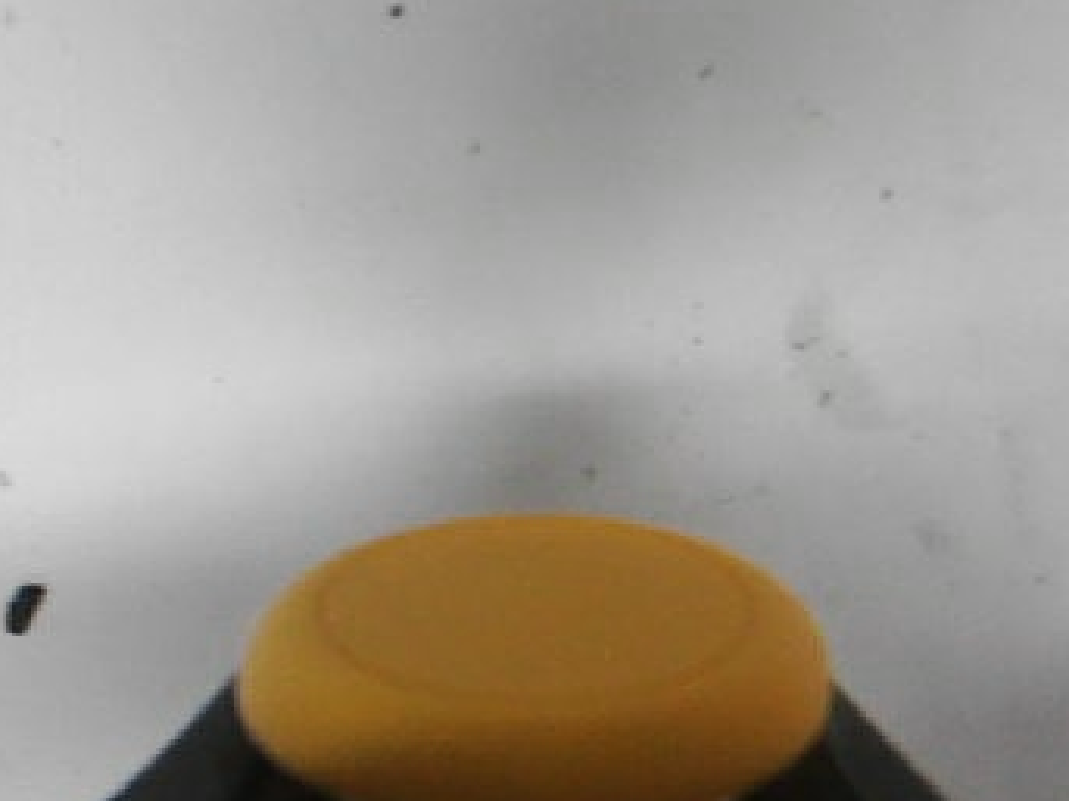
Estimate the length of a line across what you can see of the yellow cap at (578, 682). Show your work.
True size ≈ 3.9 cm
Endpoints: (241, 682), (830, 682)
Size in pixels = 830 - 241 = 589 px
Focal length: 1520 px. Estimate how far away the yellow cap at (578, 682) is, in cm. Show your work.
Depth = focal length * true size / size in pixels = 1520 * 3.9 / 589 = 10.1 cm
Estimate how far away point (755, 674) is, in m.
0.10
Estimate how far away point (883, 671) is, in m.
0.16
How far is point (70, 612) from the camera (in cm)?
15.9
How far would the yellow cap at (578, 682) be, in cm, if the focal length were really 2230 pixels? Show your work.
Depth = focal length * true size / size in pixels = 2230 * 3.9 / 589 = 14.8 cm
